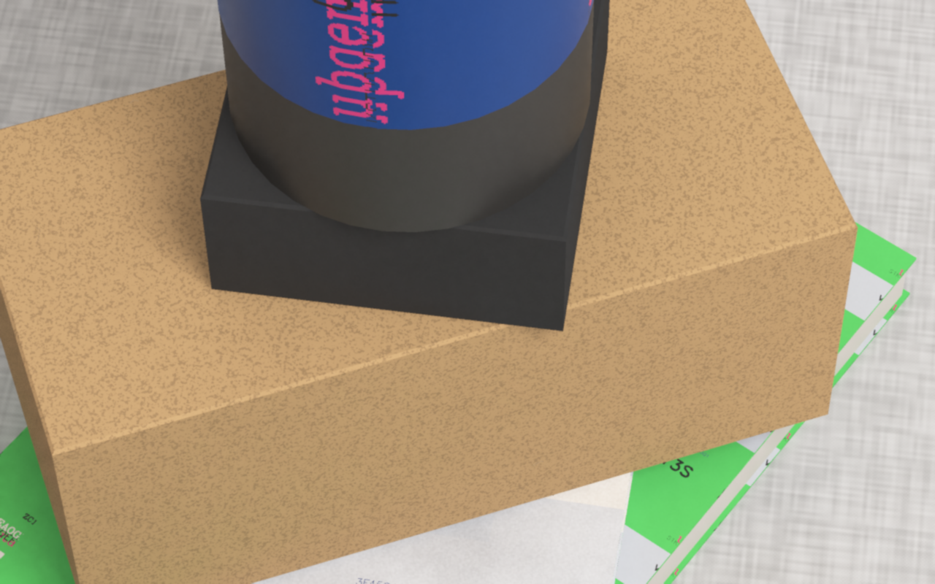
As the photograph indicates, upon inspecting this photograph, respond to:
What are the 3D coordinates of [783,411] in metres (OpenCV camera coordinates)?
(0.085, 0.032, 0.879)

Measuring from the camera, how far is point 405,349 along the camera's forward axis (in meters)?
0.796

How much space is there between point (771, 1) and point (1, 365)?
0.264 m

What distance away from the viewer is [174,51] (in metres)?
1.003

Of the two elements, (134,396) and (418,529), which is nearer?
(134,396)

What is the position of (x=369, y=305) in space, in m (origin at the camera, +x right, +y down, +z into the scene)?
(-0.024, 0.003, 0.801)

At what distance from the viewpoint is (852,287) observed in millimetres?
929

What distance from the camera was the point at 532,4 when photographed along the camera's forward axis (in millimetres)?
714

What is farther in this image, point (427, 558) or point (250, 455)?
point (427, 558)

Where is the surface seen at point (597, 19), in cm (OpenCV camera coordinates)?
(3.2, -6.7, 80.2)

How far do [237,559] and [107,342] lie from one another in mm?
81

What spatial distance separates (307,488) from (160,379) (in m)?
0.060

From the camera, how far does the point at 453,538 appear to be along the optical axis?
869mm

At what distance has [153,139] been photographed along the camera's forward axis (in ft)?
2.730

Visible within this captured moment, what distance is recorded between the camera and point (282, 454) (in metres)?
0.814

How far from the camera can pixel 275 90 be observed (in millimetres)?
740

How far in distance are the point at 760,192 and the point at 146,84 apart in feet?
0.813

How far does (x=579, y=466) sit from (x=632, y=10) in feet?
0.398

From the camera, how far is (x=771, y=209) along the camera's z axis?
818mm

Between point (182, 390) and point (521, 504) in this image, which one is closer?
point (182, 390)

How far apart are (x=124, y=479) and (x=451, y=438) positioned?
0.087 m
